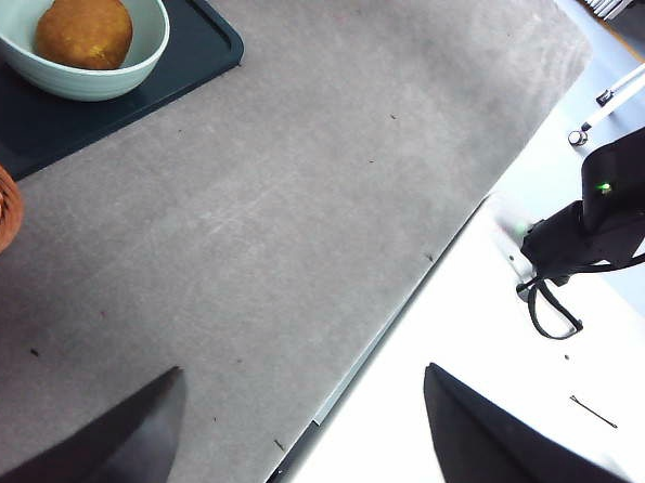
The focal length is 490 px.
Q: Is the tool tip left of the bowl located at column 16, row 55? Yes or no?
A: No.
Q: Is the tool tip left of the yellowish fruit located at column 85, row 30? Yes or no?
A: No.
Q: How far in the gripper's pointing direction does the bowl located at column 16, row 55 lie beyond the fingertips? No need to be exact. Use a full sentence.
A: To be level with the bowl located at column 16, row 55, the gripper must still advance 22 cm.
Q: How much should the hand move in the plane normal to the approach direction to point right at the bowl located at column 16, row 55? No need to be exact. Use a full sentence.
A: To line the gripper up with the bowl located at column 16, row 55 in its own frame, it should move 18 cm left and 8 cm up.
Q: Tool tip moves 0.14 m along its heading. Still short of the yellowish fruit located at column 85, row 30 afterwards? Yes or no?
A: Yes.
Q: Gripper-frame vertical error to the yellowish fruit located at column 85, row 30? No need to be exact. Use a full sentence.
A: The up/down offset of the yellowish fruit located at column 85, row 30 from the tool axis, in the gripper's own frame, is 10 cm up.
